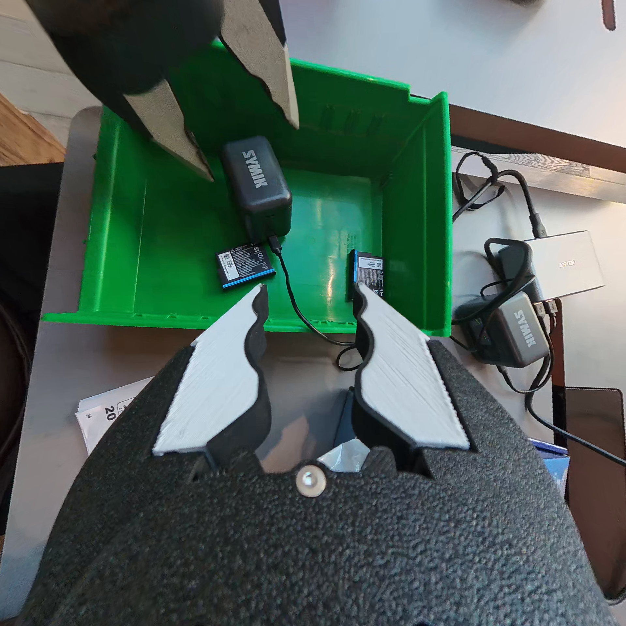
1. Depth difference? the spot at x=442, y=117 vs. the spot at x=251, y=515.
179 millimeters
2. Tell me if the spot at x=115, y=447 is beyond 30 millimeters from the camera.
yes
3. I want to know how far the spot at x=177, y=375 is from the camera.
80 millimeters
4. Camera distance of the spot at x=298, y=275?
293 millimeters
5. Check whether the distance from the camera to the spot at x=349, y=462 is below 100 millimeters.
no
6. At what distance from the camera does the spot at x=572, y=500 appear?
331 millimeters
